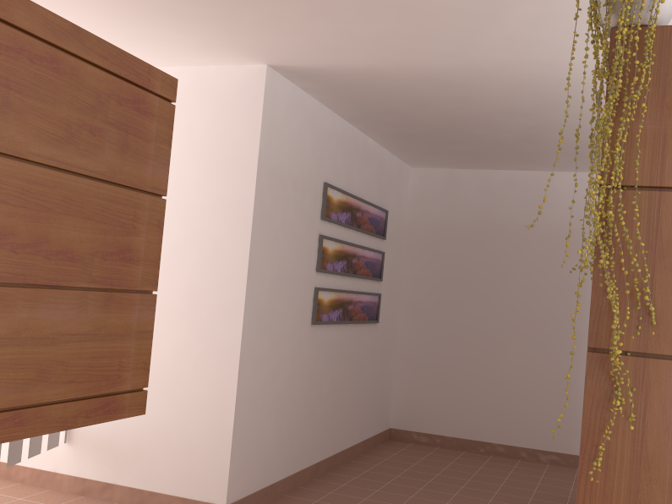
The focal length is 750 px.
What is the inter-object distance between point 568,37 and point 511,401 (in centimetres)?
389

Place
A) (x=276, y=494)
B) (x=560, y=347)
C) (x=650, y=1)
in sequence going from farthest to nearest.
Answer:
(x=560, y=347) > (x=276, y=494) > (x=650, y=1)

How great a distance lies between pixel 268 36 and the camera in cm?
369

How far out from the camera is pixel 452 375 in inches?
261

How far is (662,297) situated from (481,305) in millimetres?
4888

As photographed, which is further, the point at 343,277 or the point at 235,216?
the point at 343,277

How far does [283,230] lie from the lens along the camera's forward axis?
447 cm

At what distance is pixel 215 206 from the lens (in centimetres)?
419

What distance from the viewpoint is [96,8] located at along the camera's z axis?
11.6 ft

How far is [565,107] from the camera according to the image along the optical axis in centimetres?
443

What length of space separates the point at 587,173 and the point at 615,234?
4916mm

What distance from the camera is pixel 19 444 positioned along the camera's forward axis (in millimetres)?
3876

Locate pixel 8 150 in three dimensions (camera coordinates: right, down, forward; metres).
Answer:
(-0.87, -0.27, 2.03)

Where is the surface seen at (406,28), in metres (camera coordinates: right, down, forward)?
(0.32, -1.01, 3.38)

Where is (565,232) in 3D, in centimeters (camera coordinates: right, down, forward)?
(198, -16, 639)

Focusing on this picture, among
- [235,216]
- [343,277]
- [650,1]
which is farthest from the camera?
[343,277]

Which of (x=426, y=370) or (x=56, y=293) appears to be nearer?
(x=56, y=293)

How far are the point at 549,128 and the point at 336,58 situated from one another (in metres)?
1.76

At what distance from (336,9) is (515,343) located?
4.02 m

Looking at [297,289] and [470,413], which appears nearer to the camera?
[297,289]

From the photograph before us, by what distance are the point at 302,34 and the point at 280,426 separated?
2.34m

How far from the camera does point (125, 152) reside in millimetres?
2477

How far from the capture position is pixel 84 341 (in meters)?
2.35
